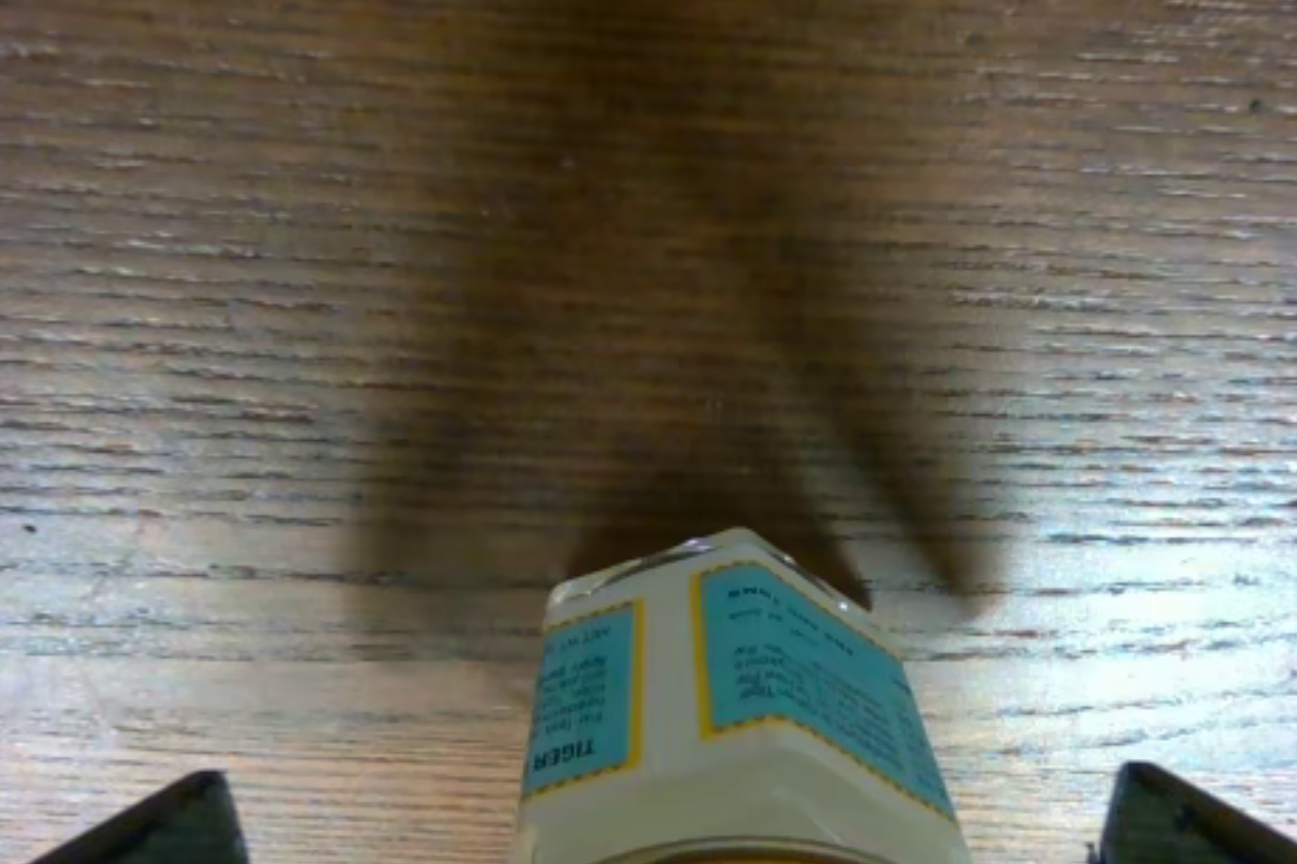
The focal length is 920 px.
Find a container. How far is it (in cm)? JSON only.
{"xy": [744, 859], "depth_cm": 6.3}
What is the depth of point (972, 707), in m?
0.11
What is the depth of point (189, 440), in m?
0.09
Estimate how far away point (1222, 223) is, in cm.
8.5
